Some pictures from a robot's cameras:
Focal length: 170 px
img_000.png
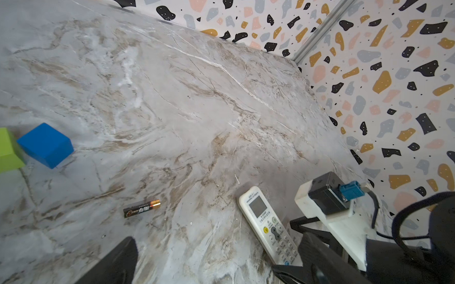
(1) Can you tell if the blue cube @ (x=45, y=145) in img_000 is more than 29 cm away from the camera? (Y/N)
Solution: N.
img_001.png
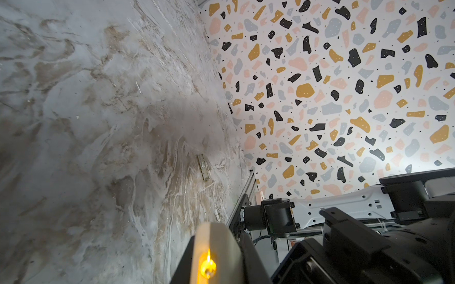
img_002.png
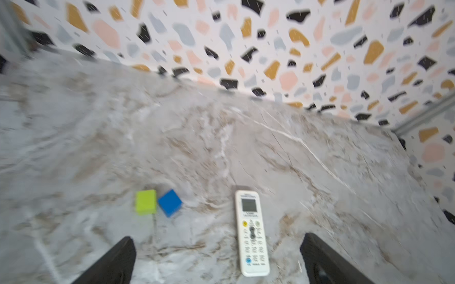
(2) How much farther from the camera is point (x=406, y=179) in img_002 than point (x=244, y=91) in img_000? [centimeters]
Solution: 7.9
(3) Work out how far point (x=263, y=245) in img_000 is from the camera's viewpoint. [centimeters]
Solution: 26.3
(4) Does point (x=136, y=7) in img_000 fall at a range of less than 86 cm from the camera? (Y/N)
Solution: Y.
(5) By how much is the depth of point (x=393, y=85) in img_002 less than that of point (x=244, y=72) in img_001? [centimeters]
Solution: 20.6
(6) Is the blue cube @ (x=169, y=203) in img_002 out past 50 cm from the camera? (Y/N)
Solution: N.
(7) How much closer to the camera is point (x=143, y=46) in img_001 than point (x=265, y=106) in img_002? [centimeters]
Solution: 23.0
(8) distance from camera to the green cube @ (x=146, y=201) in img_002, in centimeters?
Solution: 27.1
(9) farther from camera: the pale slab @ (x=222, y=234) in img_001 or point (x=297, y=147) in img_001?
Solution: point (x=297, y=147) in img_001
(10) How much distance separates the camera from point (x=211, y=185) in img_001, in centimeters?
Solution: 39.5
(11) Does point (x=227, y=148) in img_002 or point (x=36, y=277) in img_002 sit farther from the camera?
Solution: point (x=227, y=148) in img_002
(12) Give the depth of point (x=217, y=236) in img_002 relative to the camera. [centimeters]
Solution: 30.4
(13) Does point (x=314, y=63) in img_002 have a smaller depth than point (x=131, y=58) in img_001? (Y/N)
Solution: N.
